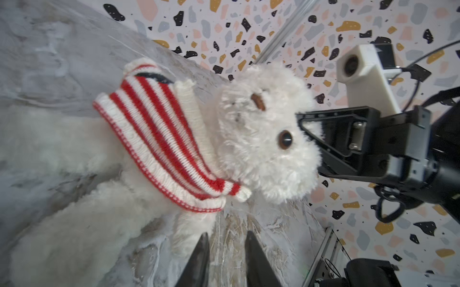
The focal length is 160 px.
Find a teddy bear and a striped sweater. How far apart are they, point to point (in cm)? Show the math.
Teddy bear: pixel (195, 152), depth: about 15.1 cm
Striped sweater: pixel (151, 112), depth: about 14.9 cm
Difference across the image: about 5.4 cm
Depth difference = 15.1 - 14.9 = 0.2 cm
Straight-line distance = sqrt(difference across the image^2 + depth difference^2) = sqrt(5.4^2 + 0.2^2) = 5.4 cm
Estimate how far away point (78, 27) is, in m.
0.32
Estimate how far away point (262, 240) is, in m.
0.34
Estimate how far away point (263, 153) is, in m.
0.14
